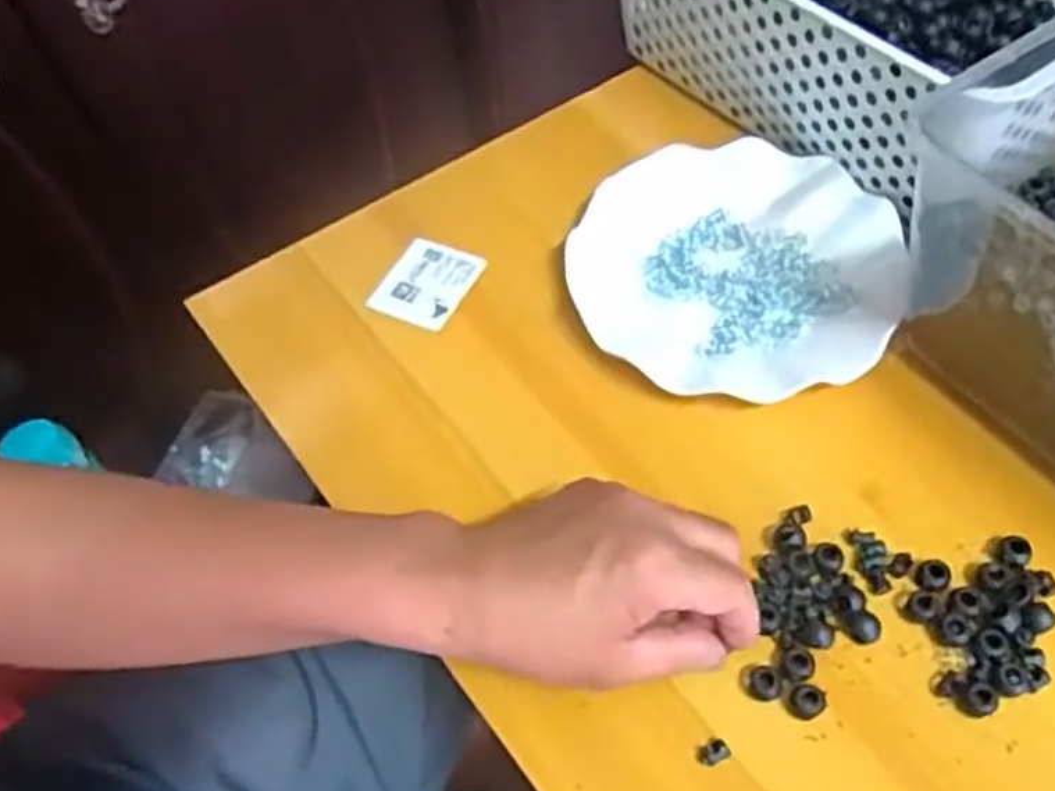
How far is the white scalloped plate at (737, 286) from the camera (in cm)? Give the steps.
Edges: (563, 271), (910, 271)
Actual span ~ 19.6 cm
Span in the image = 910 - 563 = 347 px
Focal length ~ 960 px
Distance = focal length * actual span / span in the image = 960 * 19.6 / 347 = 54.2 cm
